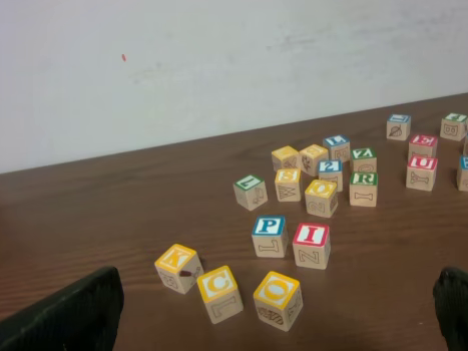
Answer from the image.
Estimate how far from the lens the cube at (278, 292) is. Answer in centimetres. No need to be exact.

26

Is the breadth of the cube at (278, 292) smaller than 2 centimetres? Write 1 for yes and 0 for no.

0

